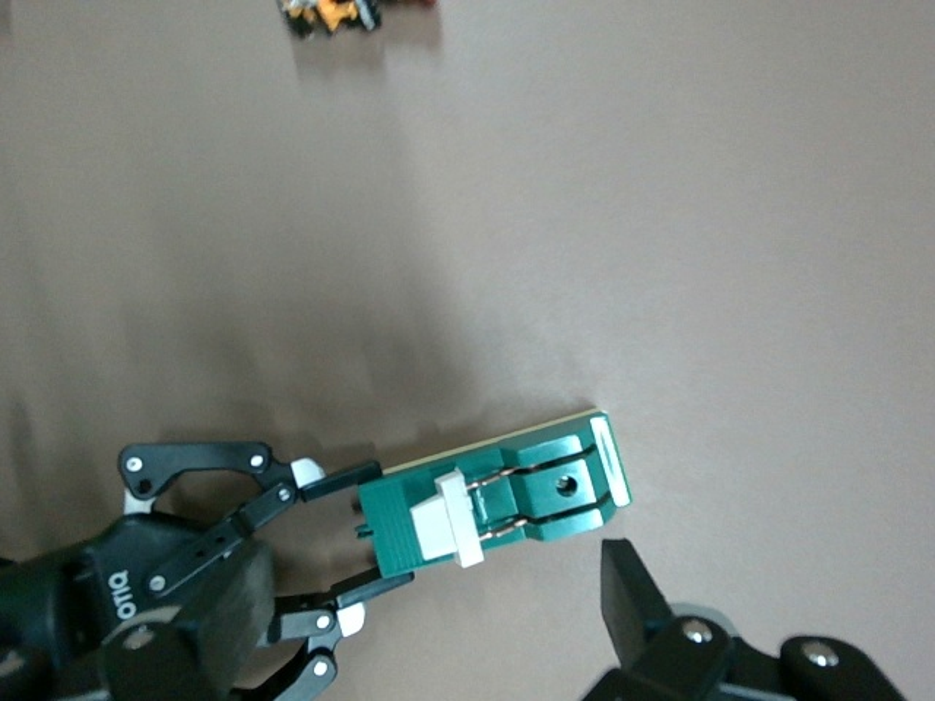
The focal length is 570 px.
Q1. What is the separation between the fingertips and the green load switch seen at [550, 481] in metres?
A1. 0.083m

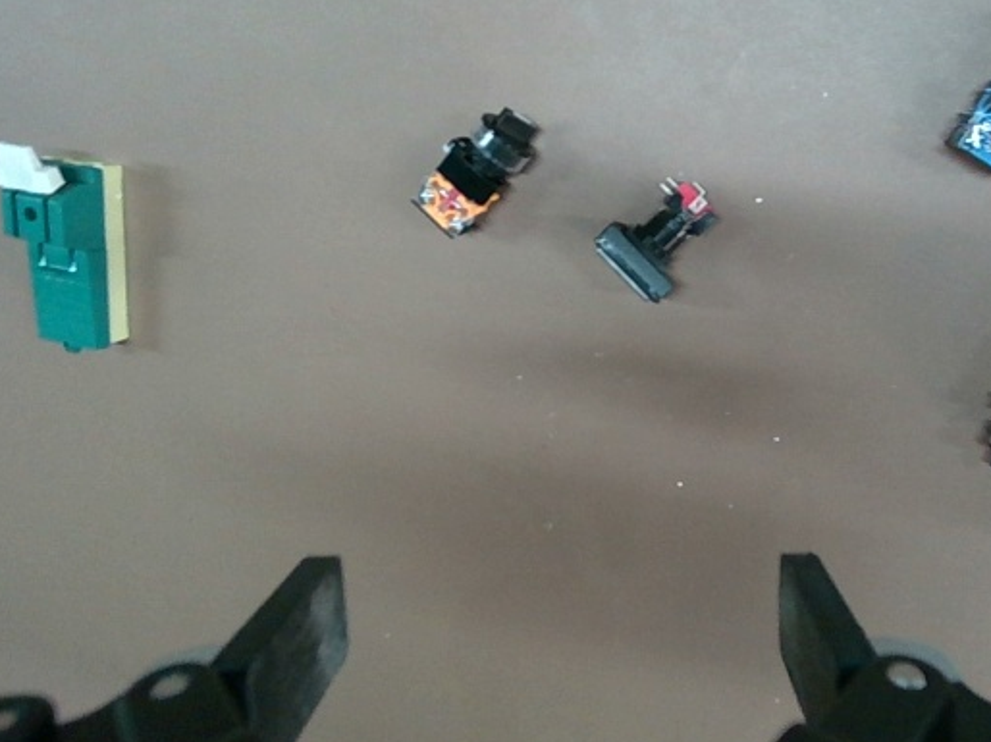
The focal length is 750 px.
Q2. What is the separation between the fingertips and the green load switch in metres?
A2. 0.442m

